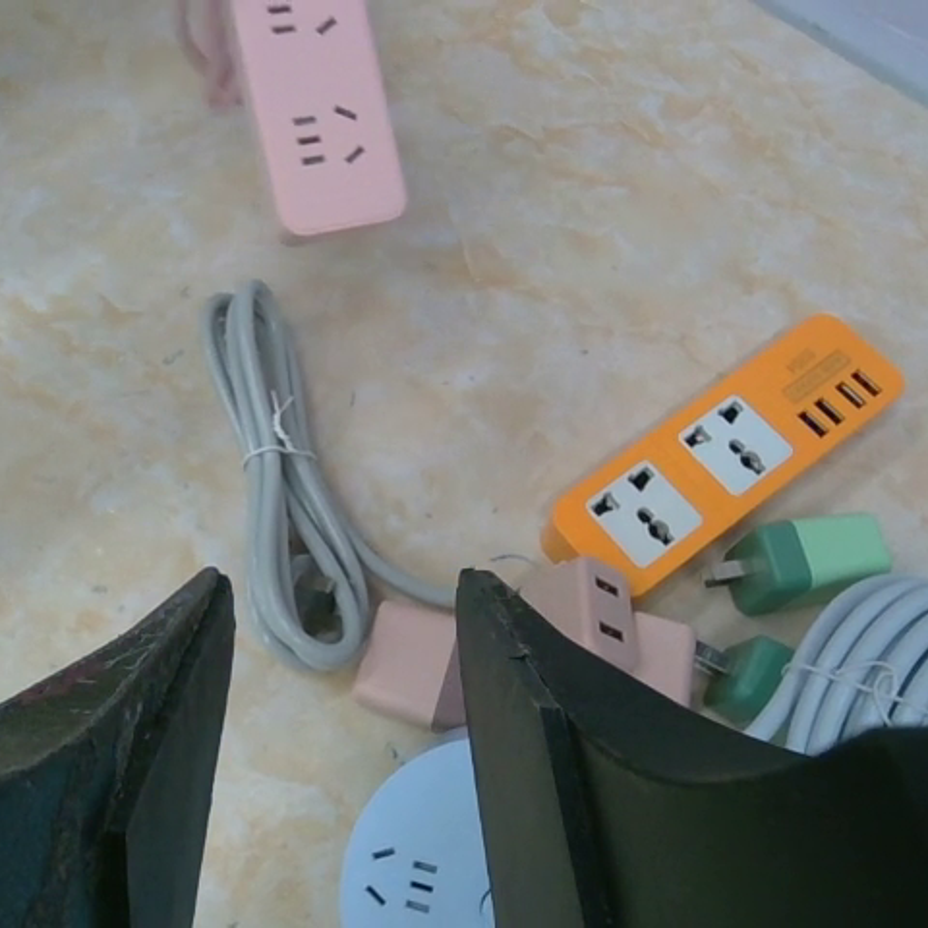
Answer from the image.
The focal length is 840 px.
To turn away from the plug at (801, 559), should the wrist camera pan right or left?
left
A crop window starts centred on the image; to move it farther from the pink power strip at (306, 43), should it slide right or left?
right
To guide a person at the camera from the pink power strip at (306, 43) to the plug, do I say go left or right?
right
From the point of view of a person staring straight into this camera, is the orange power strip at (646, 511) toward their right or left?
left
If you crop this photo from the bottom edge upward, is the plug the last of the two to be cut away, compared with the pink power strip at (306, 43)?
no
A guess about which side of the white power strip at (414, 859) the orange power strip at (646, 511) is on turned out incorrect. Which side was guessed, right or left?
left
